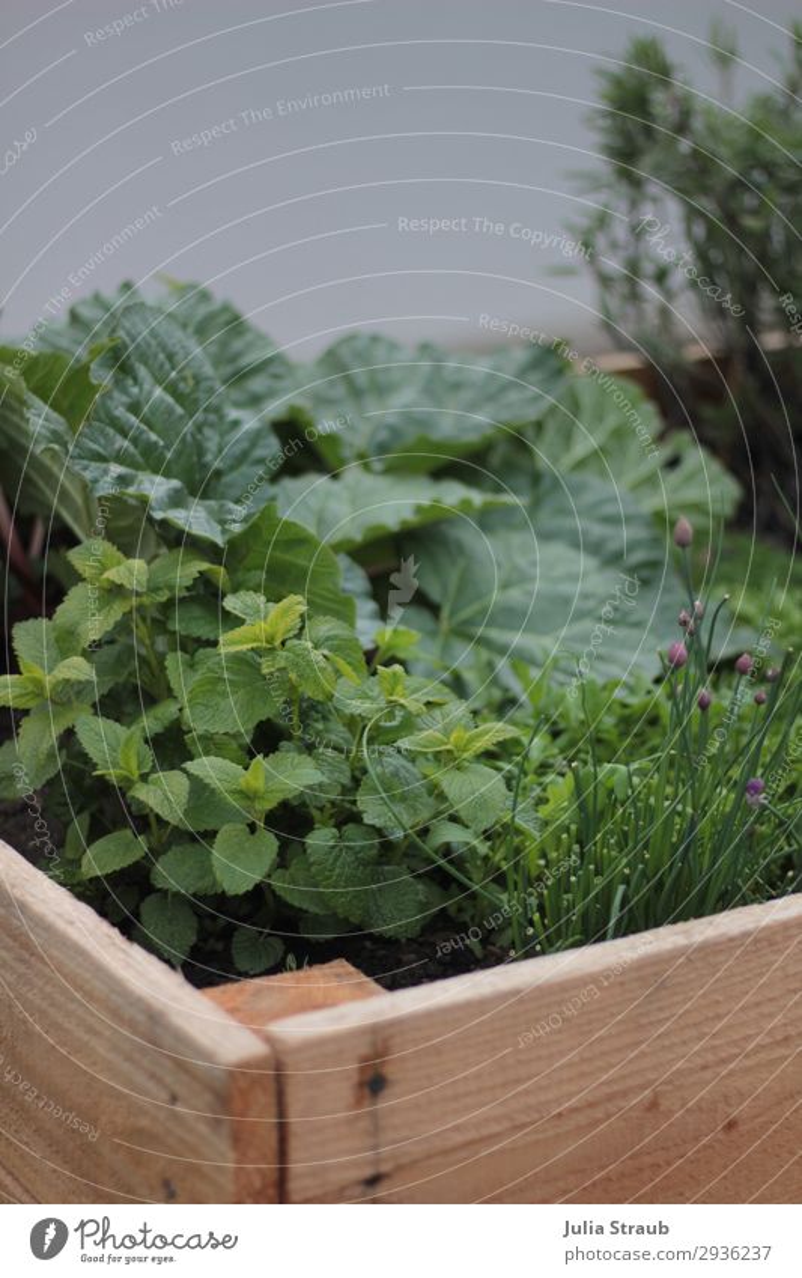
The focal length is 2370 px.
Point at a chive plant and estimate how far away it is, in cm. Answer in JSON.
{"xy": [679, 803], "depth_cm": 164.6}
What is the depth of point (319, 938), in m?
1.655
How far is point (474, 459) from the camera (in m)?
2.303
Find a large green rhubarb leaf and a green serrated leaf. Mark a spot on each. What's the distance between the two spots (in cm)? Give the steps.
Large green rhubarb leaf: at (417, 401), depth ≈ 225.0 cm
Green serrated leaf: at (394, 795), depth ≈ 161.6 cm
Difference in the image plane ≈ 33.3 cm
Depth difference = 225.0 - 161.6 = 63.4 cm
Total distance = √(difference in the image plane² + depth difference²) = √(33.3² + 63.4²) = 71.6 cm
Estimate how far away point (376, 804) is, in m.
1.610
